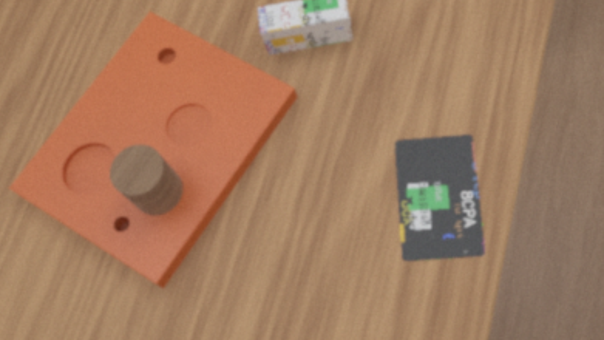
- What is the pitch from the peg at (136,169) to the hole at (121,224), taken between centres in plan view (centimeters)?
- Roughly 3.2 cm
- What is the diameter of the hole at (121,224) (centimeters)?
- Roughly 1.1 cm
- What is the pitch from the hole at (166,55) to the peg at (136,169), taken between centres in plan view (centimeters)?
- Roughly 10.4 cm
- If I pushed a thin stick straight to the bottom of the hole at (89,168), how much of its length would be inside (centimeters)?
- Roughly 0.6 cm
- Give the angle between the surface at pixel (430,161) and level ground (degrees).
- Roughly 0°
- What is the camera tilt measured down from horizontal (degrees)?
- Roughly 67°
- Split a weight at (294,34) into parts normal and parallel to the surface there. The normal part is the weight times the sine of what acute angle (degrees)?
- Roughly 2°
